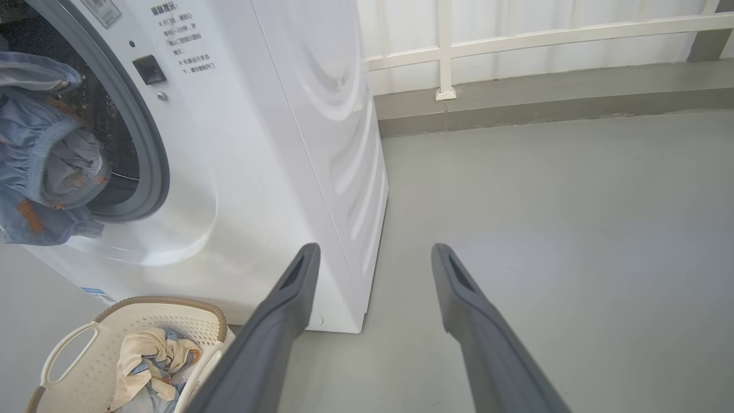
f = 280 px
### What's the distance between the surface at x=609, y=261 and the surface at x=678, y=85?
Somewhere around 27.3 inches.

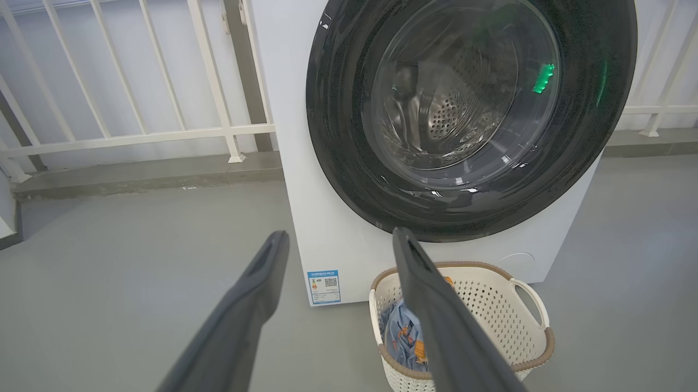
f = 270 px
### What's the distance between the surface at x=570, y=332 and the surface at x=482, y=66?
Somewhere around 22.6 inches.

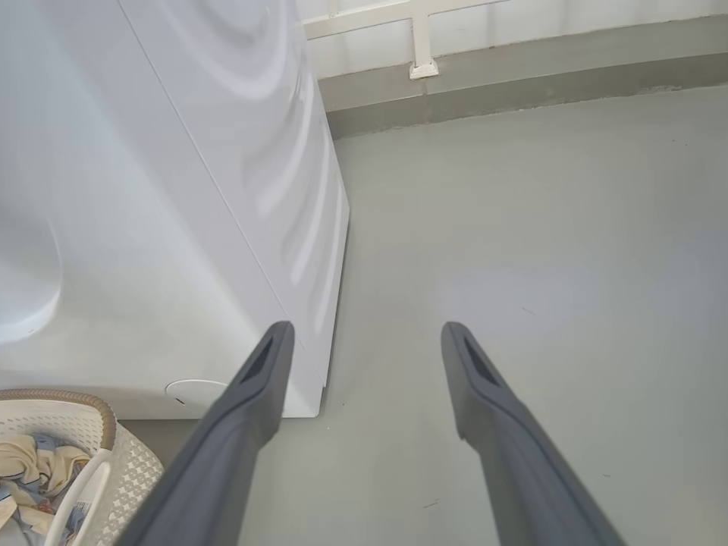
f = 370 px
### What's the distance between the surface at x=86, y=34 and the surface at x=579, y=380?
Somewhere around 20.3 inches.

